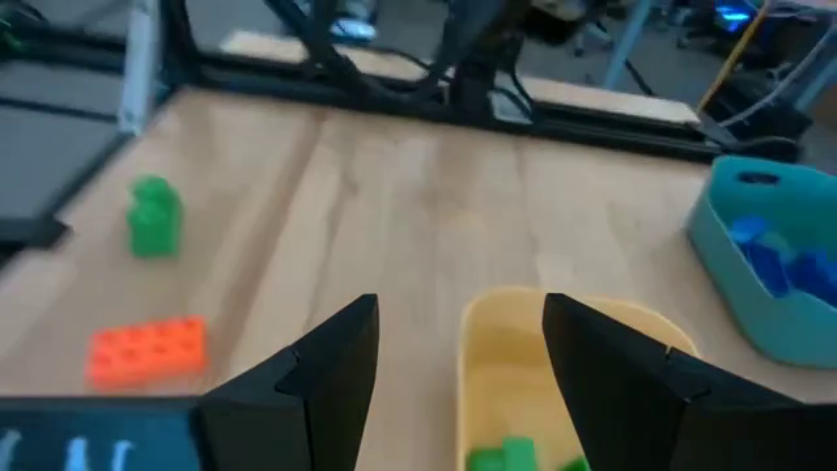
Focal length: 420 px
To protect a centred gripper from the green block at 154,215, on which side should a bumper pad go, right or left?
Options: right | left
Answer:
left
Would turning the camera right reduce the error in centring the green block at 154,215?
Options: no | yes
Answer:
no
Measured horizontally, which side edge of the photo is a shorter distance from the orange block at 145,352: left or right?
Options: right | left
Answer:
left
